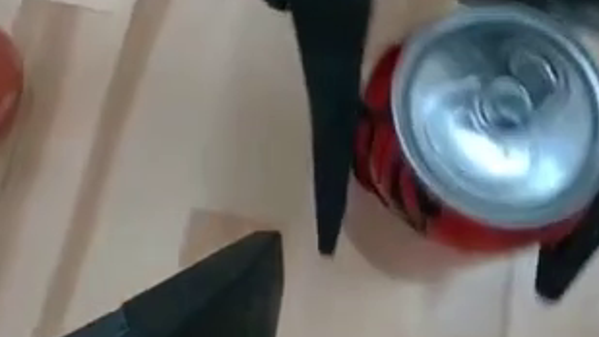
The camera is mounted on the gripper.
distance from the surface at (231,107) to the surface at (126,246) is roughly 7 cm
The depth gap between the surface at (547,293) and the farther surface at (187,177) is 8 cm.
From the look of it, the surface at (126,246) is 25 cm from the camera.
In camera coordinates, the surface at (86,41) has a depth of 27 cm.
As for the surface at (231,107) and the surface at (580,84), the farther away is the surface at (231,107).
